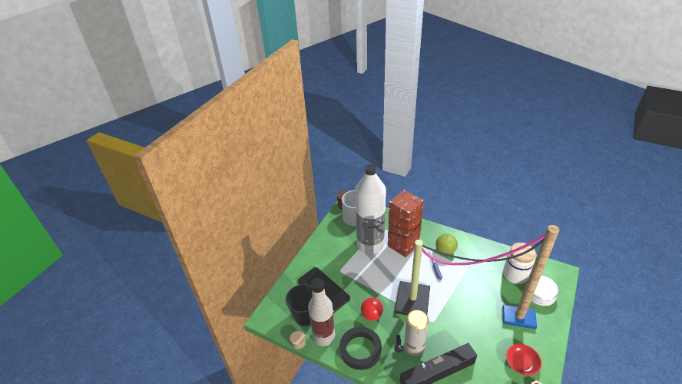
- spatial distance the jar at 519,265 to the bowl at 524,359: 25cm
- depth reading for the bowl at 524,359: 114cm
- distance from camera to the jar at 519,265: 126cm
- the box at 405,223 depth from viewpoint: 131cm
- viewer distance to the spot at pixel 262,144: 132cm
- sensor-to-spot at pixel 569,354 distance: 212cm
- camera-to-spot at pixel 417,37 distance: 250cm
- the spot at pixel 361,240 depth value: 140cm
